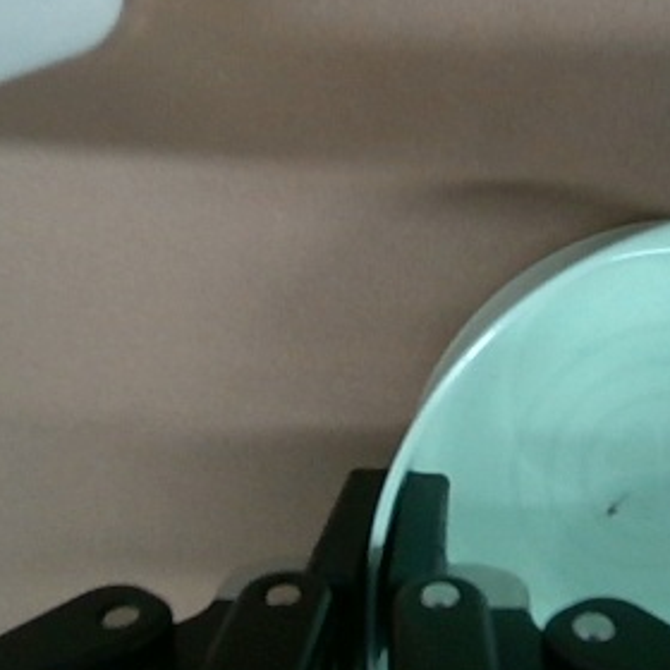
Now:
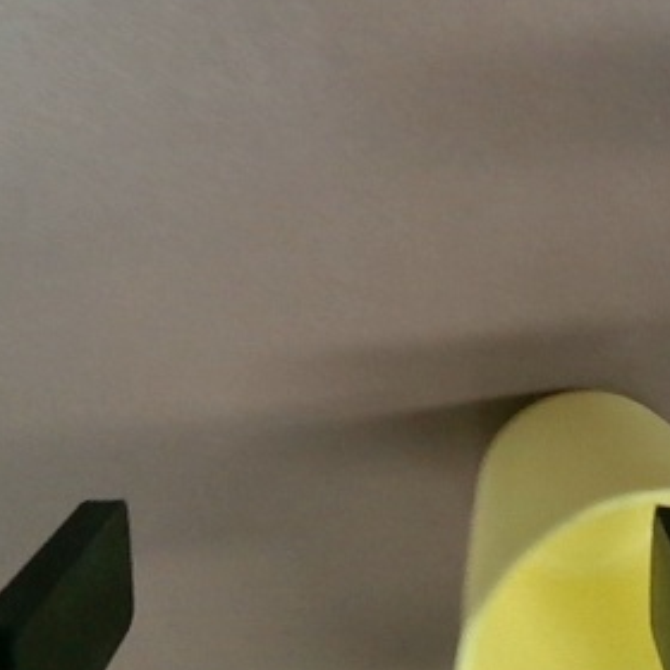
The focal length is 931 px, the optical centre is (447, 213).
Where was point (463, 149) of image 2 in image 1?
out of view
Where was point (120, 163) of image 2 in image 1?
out of view
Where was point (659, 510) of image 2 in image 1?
on the gripper
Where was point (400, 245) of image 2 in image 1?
out of view
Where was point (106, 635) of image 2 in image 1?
on the gripper
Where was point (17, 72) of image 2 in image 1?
out of view
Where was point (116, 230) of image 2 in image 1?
out of view
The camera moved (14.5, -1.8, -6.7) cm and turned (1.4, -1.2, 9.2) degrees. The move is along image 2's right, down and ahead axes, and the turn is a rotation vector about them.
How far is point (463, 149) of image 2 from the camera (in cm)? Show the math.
Match in image 1: out of view, so can't triangulate
Estimated depth ≈ 23.6 cm
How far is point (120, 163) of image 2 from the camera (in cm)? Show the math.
Match in image 1: out of view, so can't triangulate
Estimated depth ≈ 23.5 cm
